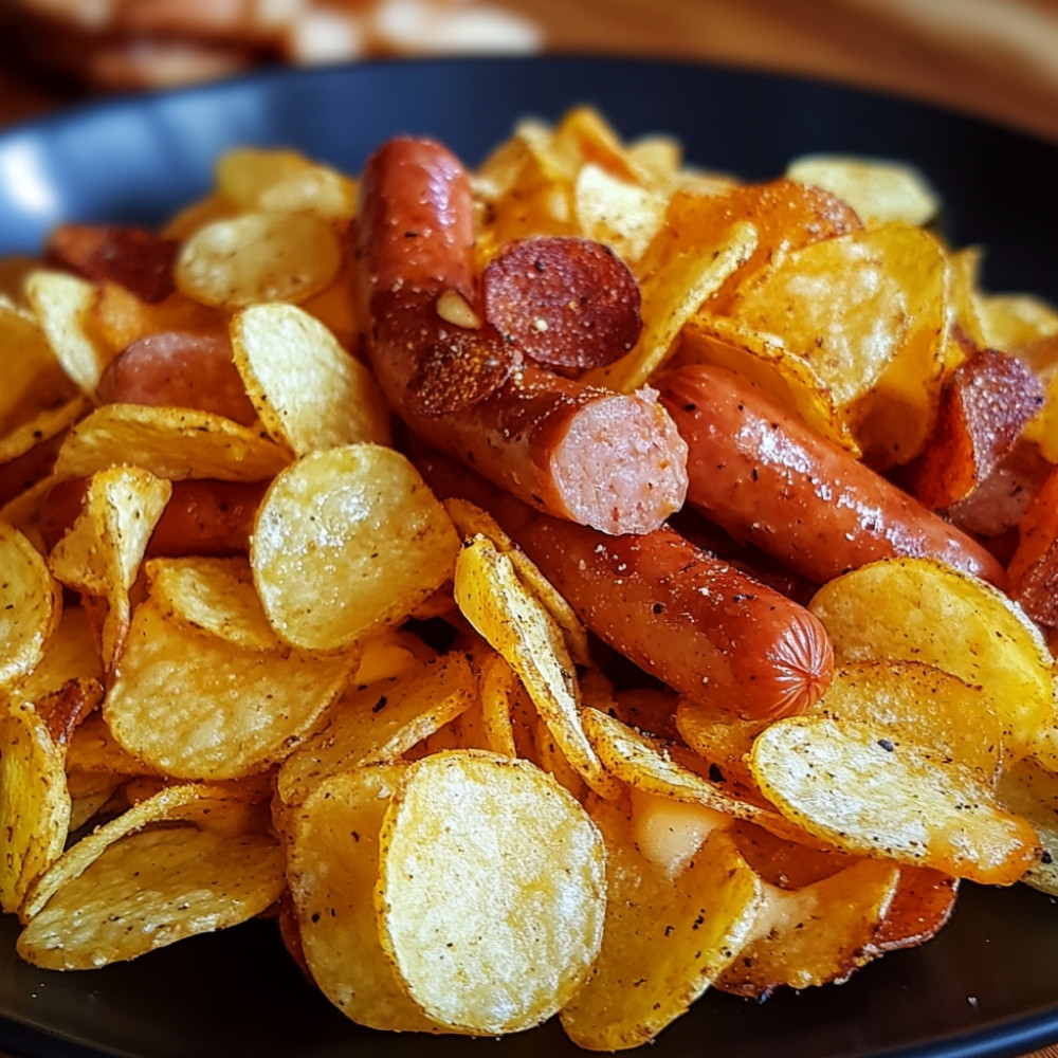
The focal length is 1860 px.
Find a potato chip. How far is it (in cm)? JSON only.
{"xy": [488, 892], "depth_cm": 31.4}
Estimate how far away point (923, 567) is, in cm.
34.3
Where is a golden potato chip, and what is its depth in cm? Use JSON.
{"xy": [890, 799], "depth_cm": 32.2}
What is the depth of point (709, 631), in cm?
32.2
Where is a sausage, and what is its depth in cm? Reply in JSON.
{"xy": [668, 605], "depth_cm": 32.8}
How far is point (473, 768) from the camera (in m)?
0.317
